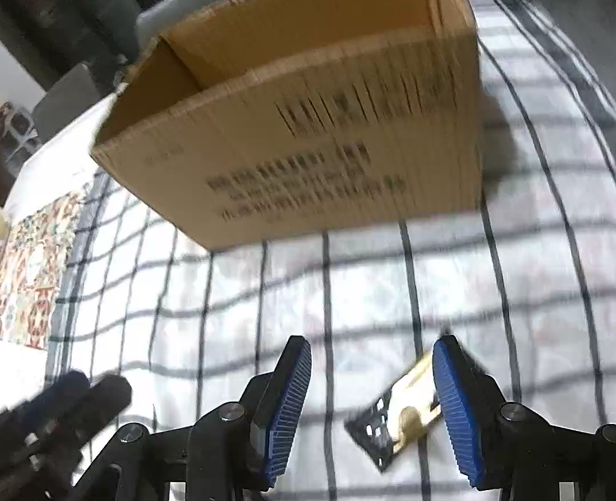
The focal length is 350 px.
Operator: Please compute the straight-line distance between pixel (243, 29) and pixel (260, 253). I need it in metres.
Robot: Measured point to point, pixel (243, 29) and pixel (260, 253) are 0.189 m apart.
Operator: Which is nearer in depth, pixel (260, 253) or pixel (587, 353)?
Robot: The nearer to the camera, of pixel (260, 253) and pixel (587, 353), is pixel (587, 353).
Operator: Depth ordering question: pixel (147, 346) in front of pixel (243, 29) relative to the camera? (Y/N)
Robot: N
Operator: depth of pixel (370, 413)
I need it in metres.
Robot: By my estimate, pixel (370, 413) is 0.199 m from the camera.
Operator: What depth would a depth sensor at the camera report for pixel (318, 396)? I need it in metres.
Robot: The estimated depth of pixel (318, 396) from the camera is 0.224 m.
Operator: 0.2 m: is pixel (158, 390) farther than that from the camera? (Y/N)
Robot: Y
Operator: How far off is pixel (587, 353) from pixel (370, 413)? I need it in metres.
Robot: The 3D distance between pixel (370, 413) and pixel (587, 353) comes to 0.143 m.
Operator: Pixel (158, 390) is how far from pixel (147, 346)? I need it in metres.
Robot: As the crow flies, pixel (147, 346) to pixel (158, 390) is 0.047 m.
